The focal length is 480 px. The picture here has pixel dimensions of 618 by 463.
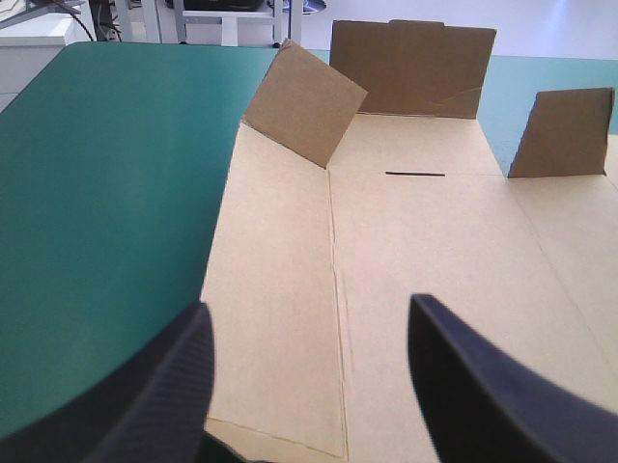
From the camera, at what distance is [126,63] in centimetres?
67.7

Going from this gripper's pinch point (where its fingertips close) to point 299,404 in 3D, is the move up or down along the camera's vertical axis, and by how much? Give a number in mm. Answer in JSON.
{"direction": "down", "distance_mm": 80}

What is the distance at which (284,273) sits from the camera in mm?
335

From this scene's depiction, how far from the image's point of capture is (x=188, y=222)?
41.9cm

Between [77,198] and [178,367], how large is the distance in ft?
1.29

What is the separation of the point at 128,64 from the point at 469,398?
693 millimetres

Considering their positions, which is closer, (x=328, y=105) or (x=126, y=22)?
(x=328, y=105)

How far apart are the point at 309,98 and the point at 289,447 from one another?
0.28 meters

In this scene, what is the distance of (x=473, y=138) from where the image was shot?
55.5 centimetres

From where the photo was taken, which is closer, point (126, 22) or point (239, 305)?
point (239, 305)

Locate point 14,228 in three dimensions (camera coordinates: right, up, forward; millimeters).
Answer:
(-244, -17, 404)

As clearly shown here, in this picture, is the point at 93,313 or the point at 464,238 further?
the point at 464,238

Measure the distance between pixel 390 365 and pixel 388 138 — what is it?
0.30 metres

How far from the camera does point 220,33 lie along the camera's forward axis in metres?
2.49

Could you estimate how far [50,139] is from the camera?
514 mm

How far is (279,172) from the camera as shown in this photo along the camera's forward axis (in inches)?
16.21

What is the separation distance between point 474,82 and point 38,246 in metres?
0.46

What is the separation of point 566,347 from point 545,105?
0.22 metres

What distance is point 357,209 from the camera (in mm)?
442

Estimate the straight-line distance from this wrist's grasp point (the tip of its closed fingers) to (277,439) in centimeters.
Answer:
15.6

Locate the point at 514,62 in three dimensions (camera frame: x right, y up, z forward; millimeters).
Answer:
(323, 225, 744)

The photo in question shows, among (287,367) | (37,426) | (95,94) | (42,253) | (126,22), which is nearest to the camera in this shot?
(37,426)

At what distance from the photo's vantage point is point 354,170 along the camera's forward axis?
0.49 metres

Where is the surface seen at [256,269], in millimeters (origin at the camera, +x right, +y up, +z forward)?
(-32, -41, 316)

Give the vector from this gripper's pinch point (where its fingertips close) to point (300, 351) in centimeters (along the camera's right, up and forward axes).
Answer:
(-0.4, -5.9, 17.9)

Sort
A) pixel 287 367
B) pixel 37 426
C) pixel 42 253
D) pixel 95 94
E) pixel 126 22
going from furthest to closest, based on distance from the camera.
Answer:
pixel 126 22
pixel 95 94
pixel 42 253
pixel 287 367
pixel 37 426

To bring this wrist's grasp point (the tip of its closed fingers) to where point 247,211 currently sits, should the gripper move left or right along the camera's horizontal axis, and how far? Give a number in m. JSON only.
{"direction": "left", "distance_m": 0.043}
